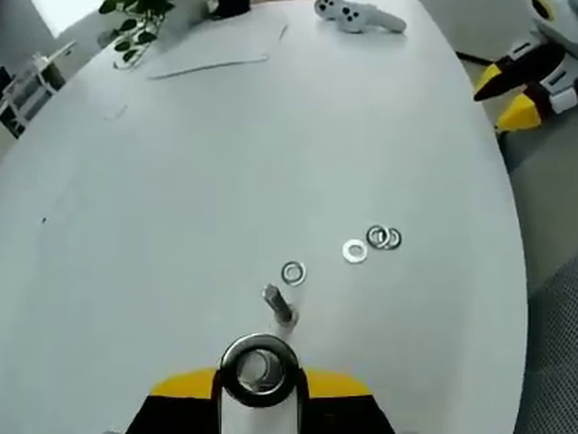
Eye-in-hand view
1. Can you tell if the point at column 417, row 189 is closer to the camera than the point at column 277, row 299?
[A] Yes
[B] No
B
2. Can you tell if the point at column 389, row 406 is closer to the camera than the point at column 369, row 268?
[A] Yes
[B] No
A
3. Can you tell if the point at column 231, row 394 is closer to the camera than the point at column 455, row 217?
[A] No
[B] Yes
B
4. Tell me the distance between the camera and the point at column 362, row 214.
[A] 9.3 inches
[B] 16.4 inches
A
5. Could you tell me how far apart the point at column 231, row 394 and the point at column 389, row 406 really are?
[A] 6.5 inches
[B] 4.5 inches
B
